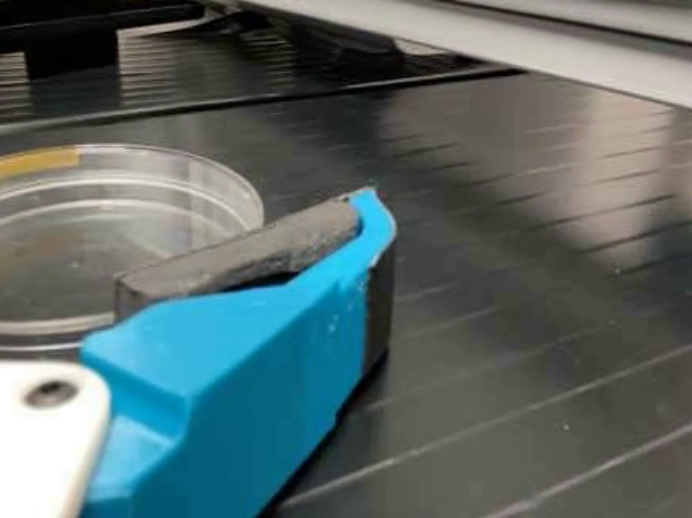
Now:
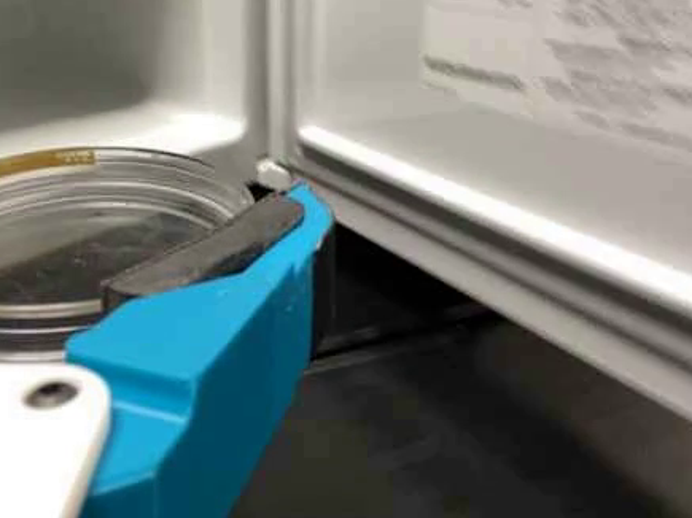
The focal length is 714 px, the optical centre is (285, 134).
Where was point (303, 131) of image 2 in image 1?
out of view
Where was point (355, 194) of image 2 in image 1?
out of view
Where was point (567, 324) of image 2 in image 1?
[461, 24]
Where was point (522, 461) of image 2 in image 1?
[418, 152]
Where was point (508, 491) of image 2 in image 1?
[404, 167]
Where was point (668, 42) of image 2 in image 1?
out of view
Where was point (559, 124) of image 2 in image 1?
out of view
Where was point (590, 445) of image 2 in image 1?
[479, 143]
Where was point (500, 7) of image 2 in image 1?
out of view
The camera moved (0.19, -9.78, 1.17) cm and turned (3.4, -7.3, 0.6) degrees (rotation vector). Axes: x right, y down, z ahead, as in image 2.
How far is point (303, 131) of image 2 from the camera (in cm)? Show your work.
Same point in image 1: out of view, so can't triangulate
Depth by eye ≈ 39.2 cm
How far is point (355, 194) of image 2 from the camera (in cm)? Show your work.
Same point in image 1: out of view, so can't triangulate
Depth by eye ≈ 36.5 cm
